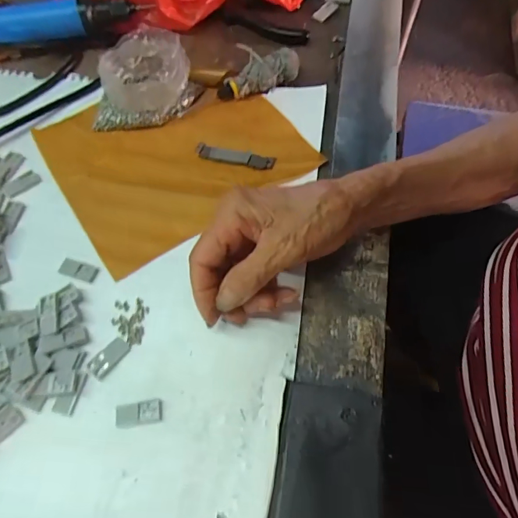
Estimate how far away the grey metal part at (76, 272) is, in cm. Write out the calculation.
Endpoints: (61, 264), (96, 276)
Real size ≈ 2.8 cm
Apparent size = sqrt((96 - 61)^2 + (276 - 264)^2) = 37 px
Focal length ≈ 410 px
Depth = focal length * real size / apparent size = 410 * 2.8 / 37 = 31.0 cm
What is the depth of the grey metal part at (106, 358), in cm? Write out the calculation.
Endpoints: (125, 341), (92, 374)
Real size ≈ 3.2 cm
Apparent size = sqrt((125 - 92)^2 + (374 - 341)^2) = 47 px
Depth = focal length * real size / apparent size = 410 * 3.2 / 47 = 27.9 cm
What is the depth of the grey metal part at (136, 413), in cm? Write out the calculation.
Endpoints: (115, 418), (161, 409)
Real size ≈ 2.9 cm
Apparent size = sqrt((161 - 115)^2 + (418 - 409)^2) = 47 px
Depth = focal length * real size / apparent size = 410 * 2.9 / 47 = 25.3 cm
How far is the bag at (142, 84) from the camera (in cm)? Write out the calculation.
Endpoints: (101, 85), (201, 86)
Real size ≈ 8.9 cm
Apparent size = sqrt((201 - 101)^2 + (86 - 85)^2) = 100 px
Depth = focal length * real size / apparent size = 410 * 8.9 / 100 = 36.5 cm
